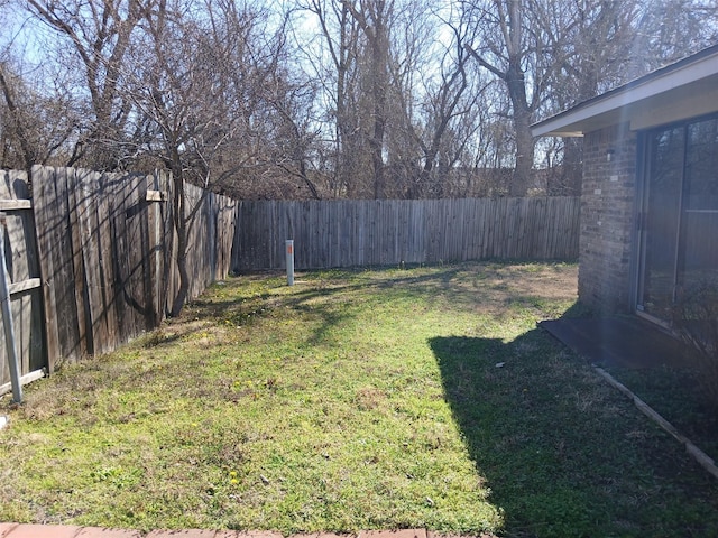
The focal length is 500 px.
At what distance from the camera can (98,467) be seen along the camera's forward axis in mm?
3000

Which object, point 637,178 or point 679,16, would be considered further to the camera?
point 679,16

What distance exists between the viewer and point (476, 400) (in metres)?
3.97

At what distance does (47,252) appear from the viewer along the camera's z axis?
14.1 feet

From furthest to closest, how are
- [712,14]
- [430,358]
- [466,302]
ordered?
[712,14], [466,302], [430,358]

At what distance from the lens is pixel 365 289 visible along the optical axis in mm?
9242

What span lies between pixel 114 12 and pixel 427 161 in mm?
9866

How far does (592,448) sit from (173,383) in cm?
337

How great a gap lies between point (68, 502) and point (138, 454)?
0.53 m

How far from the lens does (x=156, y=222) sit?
20.5ft

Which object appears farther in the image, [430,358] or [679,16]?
[679,16]

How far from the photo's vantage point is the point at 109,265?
5184mm

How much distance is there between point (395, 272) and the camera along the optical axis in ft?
37.3

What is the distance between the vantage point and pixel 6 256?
394cm

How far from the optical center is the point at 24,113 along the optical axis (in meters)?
8.62

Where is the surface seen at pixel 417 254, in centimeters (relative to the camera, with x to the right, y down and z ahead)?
(152, -36, 1295)

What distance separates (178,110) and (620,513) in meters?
5.66

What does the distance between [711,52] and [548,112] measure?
1380 cm

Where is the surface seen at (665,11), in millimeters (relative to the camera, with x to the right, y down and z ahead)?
(8100, -6797, 13250)

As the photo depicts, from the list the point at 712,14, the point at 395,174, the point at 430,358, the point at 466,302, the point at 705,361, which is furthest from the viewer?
the point at 395,174

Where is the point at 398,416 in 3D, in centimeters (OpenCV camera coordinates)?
(29, 109, 371)

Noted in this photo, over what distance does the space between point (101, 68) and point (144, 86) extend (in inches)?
67.4
